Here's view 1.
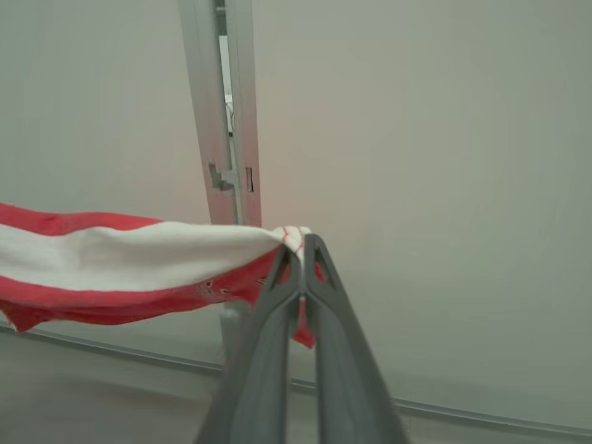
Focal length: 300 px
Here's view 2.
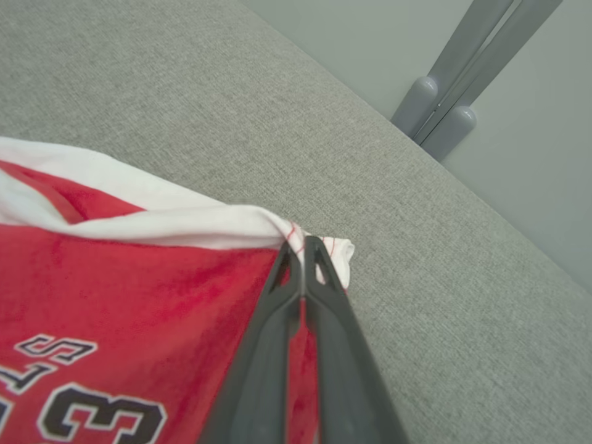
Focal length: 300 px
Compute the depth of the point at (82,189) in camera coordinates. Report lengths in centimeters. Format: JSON {"answer_cm": 13.6}
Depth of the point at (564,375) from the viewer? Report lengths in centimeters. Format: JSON {"answer_cm": 16.9}
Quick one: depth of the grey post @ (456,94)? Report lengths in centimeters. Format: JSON {"answer_cm": 40.5}
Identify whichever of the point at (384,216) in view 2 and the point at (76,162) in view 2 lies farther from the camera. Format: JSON {"answer": "point at (384,216) in view 2"}
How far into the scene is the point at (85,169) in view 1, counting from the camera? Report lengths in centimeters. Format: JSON {"answer_cm": 44.7}
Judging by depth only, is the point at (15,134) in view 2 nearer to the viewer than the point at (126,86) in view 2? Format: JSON {"answer": true}
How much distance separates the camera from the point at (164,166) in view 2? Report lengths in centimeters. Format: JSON {"answer_cm": 15.7}
